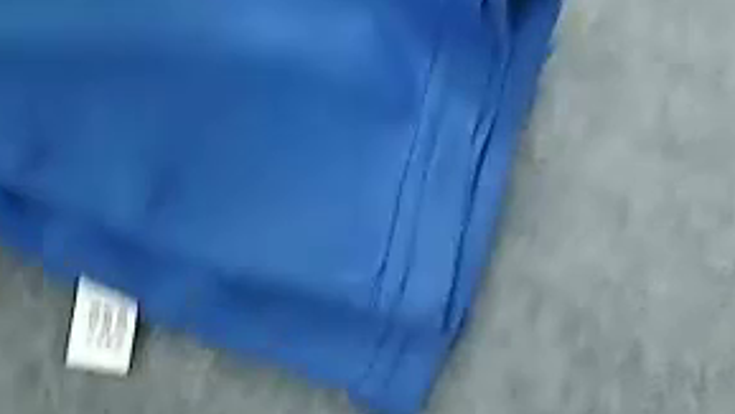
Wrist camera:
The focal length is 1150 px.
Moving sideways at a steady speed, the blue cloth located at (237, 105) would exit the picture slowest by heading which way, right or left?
Right
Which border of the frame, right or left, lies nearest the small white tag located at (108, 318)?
Left
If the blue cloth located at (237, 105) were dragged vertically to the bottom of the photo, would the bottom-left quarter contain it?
Yes
